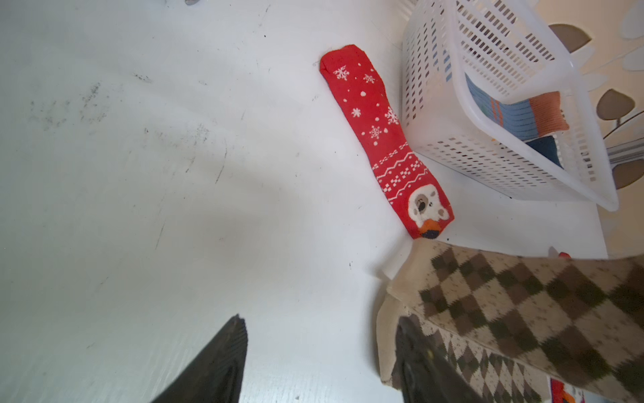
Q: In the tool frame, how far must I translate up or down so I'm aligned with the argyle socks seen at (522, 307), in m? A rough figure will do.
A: down 0.04 m
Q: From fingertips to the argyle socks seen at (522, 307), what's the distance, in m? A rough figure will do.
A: 0.14 m
